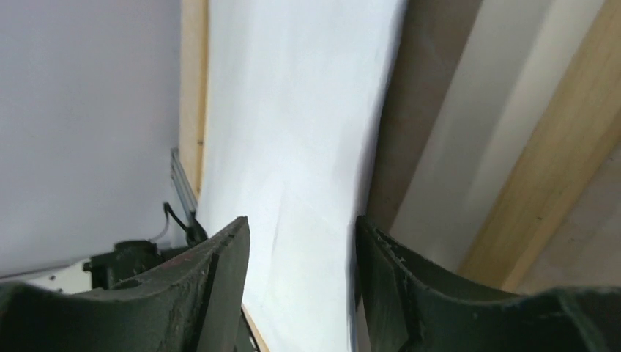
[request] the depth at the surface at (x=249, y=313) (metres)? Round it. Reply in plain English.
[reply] The z-distance from the camera to the surface at (x=249, y=313) is 0.36 metres.
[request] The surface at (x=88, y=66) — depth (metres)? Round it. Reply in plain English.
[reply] The distance between the lens and the surface at (x=88, y=66) is 0.55 metres.
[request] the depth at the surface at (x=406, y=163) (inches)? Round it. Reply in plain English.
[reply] The surface at (x=406, y=163) has a depth from the camera of 6 inches.
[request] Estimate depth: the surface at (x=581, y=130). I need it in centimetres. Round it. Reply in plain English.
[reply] The range from the camera to the surface at (x=581, y=130) is 9 centimetres.
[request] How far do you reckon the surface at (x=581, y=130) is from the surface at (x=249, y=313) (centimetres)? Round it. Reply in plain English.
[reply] As the crow flies, the surface at (x=581, y=130) to the surface at (x=249, y=313) is 35 centimetres.
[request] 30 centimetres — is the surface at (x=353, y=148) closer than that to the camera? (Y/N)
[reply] Y
